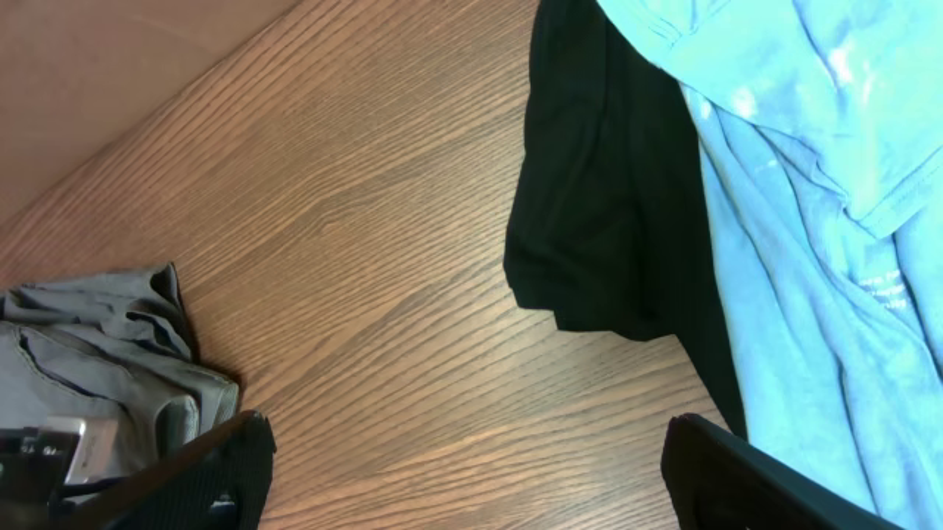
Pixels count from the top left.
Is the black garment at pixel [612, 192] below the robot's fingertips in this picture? no
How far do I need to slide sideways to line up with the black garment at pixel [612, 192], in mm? right 94 mm
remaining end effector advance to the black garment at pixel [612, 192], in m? approximately 0.236 m
